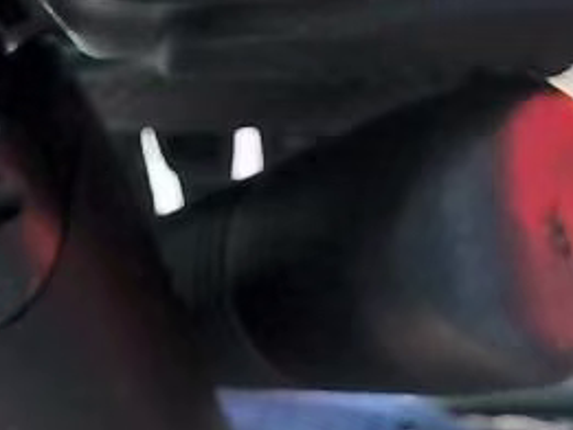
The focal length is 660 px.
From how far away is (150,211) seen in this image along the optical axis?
8.2cm

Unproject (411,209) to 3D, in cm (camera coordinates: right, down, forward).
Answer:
(1.3, 0.0, 7.3)

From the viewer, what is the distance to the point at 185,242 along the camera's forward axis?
0.297 ft

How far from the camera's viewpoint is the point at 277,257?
81 mm

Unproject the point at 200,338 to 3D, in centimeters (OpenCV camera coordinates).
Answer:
(-1.1, 1.6, 8.5)

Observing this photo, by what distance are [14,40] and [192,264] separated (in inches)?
1.45

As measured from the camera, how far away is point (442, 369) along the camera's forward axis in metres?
0.075

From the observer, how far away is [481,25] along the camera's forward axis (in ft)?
0.227

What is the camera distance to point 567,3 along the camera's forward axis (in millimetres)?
68

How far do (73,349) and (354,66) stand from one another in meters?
0.041

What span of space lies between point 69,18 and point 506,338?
2.14 inches

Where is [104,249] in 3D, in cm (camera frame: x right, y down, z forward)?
(-1.8, 0.3, 6.6)

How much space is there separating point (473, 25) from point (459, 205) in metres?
0.017

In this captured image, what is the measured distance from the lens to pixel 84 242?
6.4 centimetres

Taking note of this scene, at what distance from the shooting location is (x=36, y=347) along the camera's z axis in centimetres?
6.1

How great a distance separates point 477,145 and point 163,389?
0.138 feet

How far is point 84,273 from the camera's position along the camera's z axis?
63 mm
